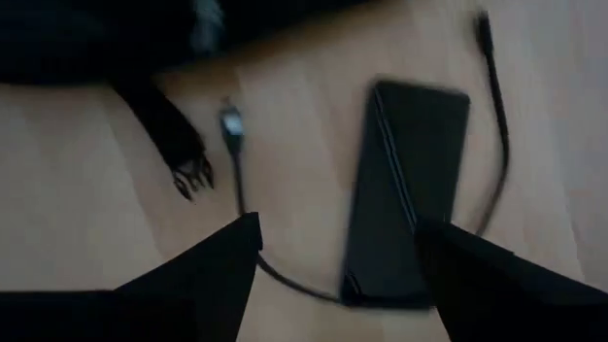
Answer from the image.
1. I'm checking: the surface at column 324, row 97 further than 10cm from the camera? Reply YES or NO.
YES
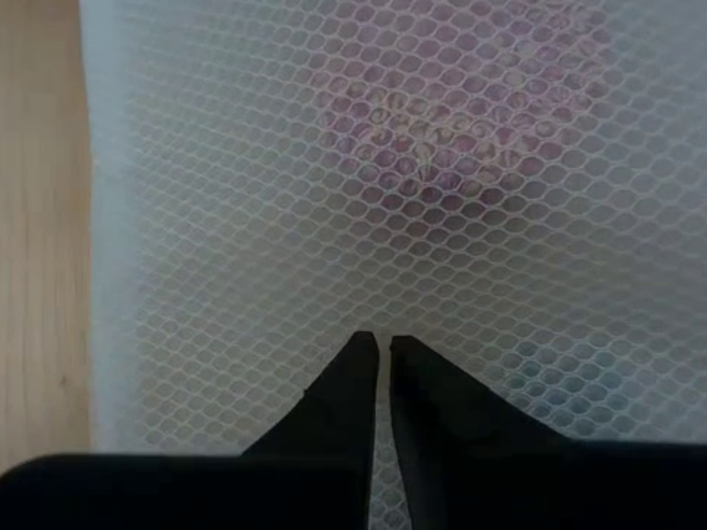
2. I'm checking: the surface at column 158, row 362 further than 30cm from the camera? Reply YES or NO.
NO
